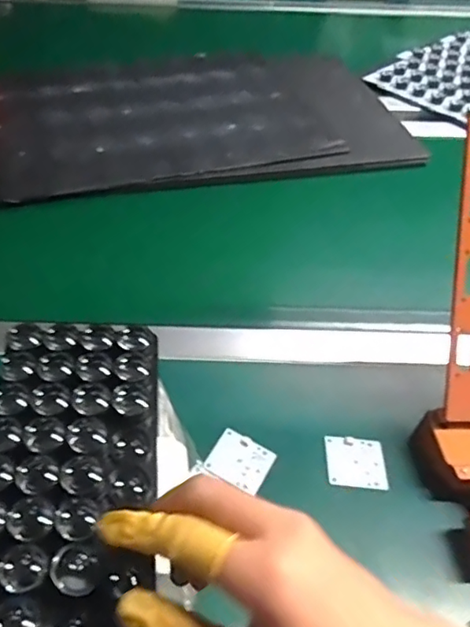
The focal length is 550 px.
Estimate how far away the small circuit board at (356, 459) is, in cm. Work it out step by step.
Edge pixels: (326, 462), (384, 462)
Real size ~ 5.0 cm
Apparent size = 384 - 326 = 58 px
Distance = focal length * real size / apparent size = 550 * 5.0 / 58 = 47.4 cm
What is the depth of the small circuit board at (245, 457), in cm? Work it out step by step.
Edge pixels: (214, 445), (266, 476)
Real size ~ 5.2 cm
Apparent size = sqrt((266 - 214)**2 + (476 - 445)**2) = 61 px
Distance = focal length * real size / apparent size = 550 * 5.2 / 61 = 46.9 cm
